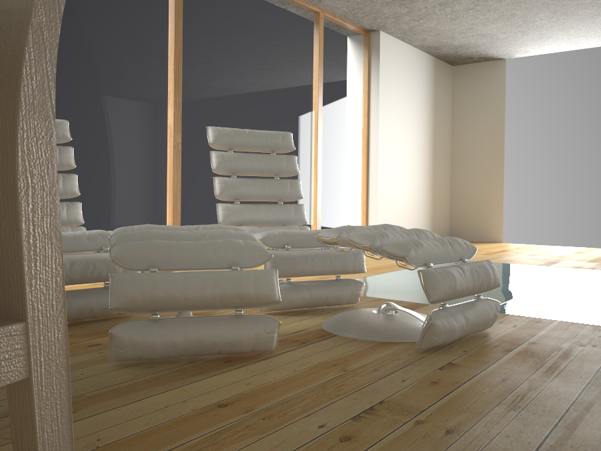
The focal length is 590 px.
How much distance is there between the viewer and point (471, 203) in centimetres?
813

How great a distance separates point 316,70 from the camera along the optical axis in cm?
582

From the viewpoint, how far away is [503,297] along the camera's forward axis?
134 inches

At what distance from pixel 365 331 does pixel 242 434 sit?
105 centimetres

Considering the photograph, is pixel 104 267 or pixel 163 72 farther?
pixel 163 72

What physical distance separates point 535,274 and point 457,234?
3805 millimetres

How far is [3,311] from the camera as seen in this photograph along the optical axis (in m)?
0.52

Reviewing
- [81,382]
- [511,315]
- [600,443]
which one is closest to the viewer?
[600,443]

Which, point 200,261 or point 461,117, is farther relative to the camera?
point 461,117

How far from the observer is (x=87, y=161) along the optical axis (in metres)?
3.79

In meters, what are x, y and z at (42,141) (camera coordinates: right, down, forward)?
(-0.23, -0.07, 0.51)

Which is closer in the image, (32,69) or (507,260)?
(32,69)

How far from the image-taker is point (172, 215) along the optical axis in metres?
4.36

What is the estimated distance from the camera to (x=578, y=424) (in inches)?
58.2

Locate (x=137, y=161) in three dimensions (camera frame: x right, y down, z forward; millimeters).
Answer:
(-1143, -453, 4109)

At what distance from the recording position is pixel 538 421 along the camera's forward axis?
149cm

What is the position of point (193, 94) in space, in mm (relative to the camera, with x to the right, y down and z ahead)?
(-825, -1010, 4506)

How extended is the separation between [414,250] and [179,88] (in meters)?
2.77

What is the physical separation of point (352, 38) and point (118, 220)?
3580 millimetres

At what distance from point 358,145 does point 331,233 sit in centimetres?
425

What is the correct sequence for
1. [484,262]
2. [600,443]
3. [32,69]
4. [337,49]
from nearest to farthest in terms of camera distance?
[32,69], [600,443], [484,262], [337,49]

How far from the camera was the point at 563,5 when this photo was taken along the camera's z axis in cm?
565

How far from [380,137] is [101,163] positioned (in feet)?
11.8
